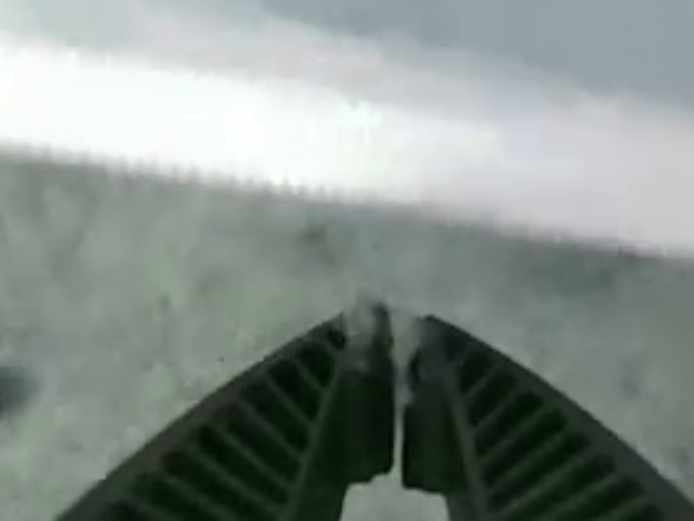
Operator: Could you estimate how far point <372, 288> is from the camera (millimetres)? Answer in a sentence.
Robot: The camera is separated from point <372, 288> by 150 mm.
Operator: what depth is point <582, 296> at
(in millimetres) Answer in a sentence.
Robot: Relative to the camera, point <582, 296> sits at a depth of 145 mm.
Operator: Quick check: how far is point <33, 84> from point <372, 288> (millimetres)? Answer in a sentence.
Robot: The estimated distance from point <372, 288> to point <33, 84> is 51 mm.
Operator: How much distance separates the camera from point <33, 84> (millimetres)? Answer in a sentence.
Robot: The z-distance from the camera to point <33, 84> is 146 mm.
Operator: Measure point <178, 13> to point <89, 249>, straight line. (in millimetres) Answer in a sentence.
Robot: In the real scene, point <178, 13> and point <89, 249> are separated by 35 mm, point to point.
Operator: please estimate depth for point <89, 249>
(in millimetres) Answer in a sentence.
Robot: The camera's distance to point <89, 249> comes out to 154 mm.
Operator: What's the 3D distance point <582, 296> to point <67, 205> (millimetres)? Answer in a sentence.
Robot: The distance of point <582, 296> from point <67, 205> is about 69 mm.
Operator: Please report the distance between the lens and point <79, 347>. (in millimetres) Answer in a sentence.
Robot: From the viewpoint of this photo, point <79, 347> is 160 mm away.
